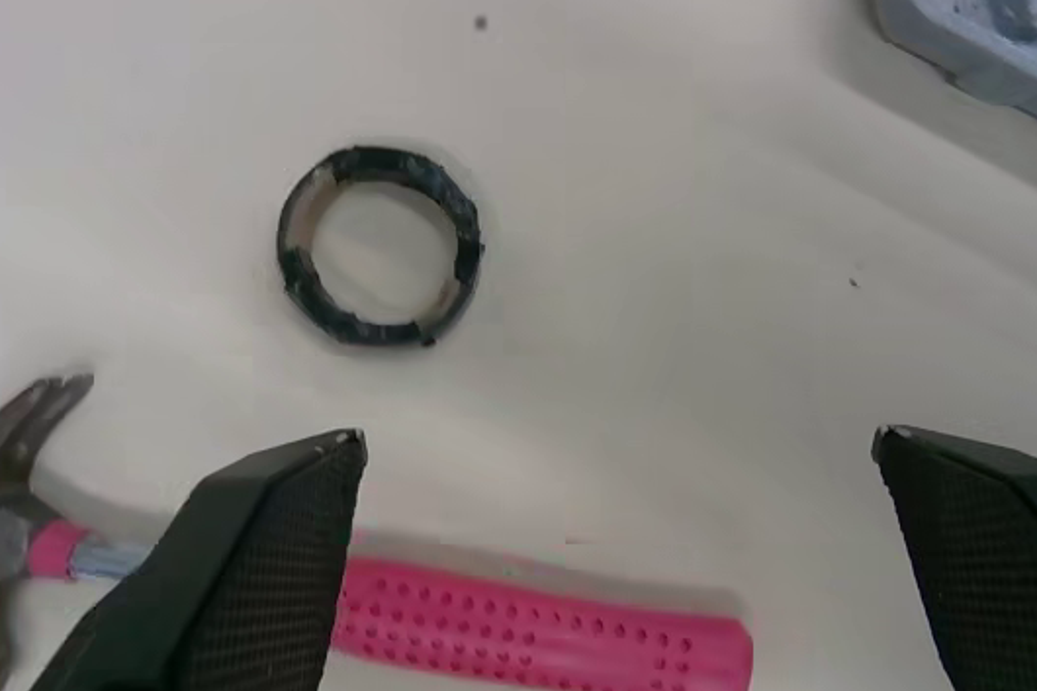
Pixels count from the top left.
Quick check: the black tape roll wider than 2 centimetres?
yep
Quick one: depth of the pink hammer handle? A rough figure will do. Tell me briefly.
Close to 16 centimetres.
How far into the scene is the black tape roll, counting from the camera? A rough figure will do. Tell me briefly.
It's roughly 17 centimetres from the lens.
